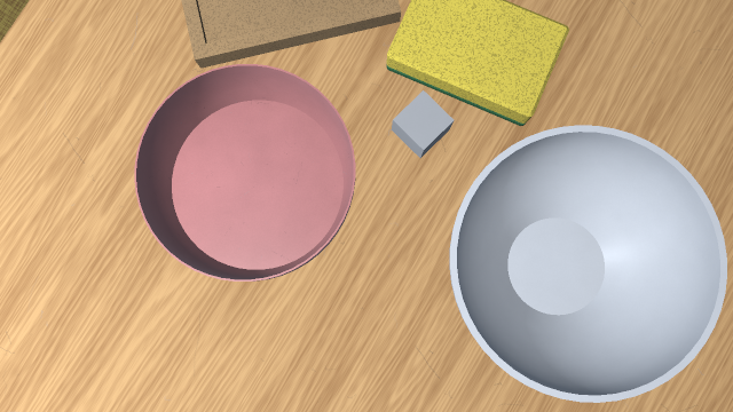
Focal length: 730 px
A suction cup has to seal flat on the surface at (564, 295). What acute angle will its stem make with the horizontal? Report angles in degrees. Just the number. 90
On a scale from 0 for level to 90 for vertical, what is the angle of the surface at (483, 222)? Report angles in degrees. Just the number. 53
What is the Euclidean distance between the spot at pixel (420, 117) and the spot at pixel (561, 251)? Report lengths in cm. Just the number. 11.9
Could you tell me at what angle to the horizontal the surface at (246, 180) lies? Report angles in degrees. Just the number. 0
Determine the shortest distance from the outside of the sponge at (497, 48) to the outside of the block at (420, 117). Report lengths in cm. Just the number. 1.0
